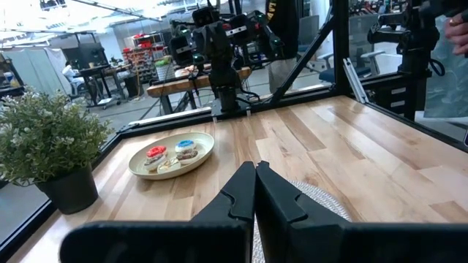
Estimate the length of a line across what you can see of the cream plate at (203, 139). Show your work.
Actual span ≈ 19.6 cm
Edges: (129, 169), (214, 143)
Span in pixels = sqrt((214 - 129)^2 + (169 - 143)^2) = 89 px
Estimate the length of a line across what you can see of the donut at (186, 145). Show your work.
Actual span ≈ 5.0 cm
Edges: (175, 147), (195, 143)
Span in pixels = sqrt((195 - 175)^2 + (147 - 143)^2) = 20 px
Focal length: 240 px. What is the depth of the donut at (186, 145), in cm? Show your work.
Distance from the camera = focal length * actual span / span in pixels = 240 * 5.0 / 20 = 60.0 cm
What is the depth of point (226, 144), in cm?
60.0
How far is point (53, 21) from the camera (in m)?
3.667
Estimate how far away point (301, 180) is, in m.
0.400
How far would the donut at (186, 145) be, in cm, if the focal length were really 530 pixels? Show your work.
Distance from the camera = focal length * actual span / span in pixels = 530 * 5.0 / 20 = 132.5 cm
